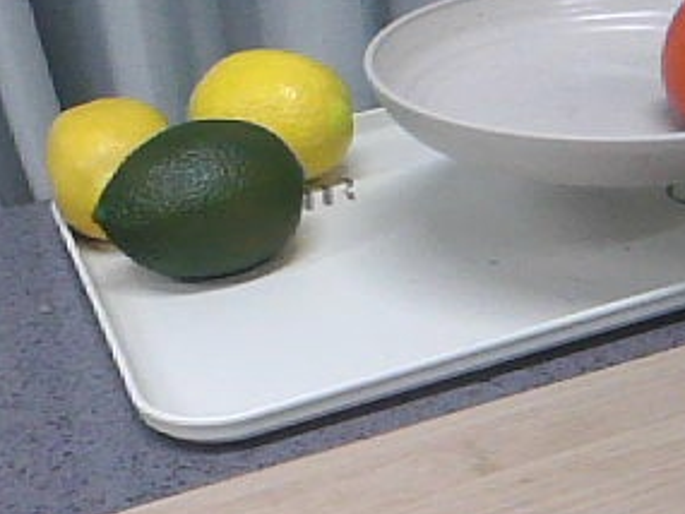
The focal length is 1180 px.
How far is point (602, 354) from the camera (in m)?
0.416
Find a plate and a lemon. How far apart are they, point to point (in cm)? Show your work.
Plate: at (527, 80), depth ~ 51.4 cm
Lemon: at (287, 92), depth ~ 54.4 cm
Gap in the image plane ~ 10.5 cm
Depth gap = 54.4 - 51.4 = 3.0 cm
Straight-line distance = sqrt(gap in the image plane**2 + depth gap**2) = sqrt(10.5**2 + 3.0**2) = 10.9 cm
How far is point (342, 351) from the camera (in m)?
0.435
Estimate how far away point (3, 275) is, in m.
0.542
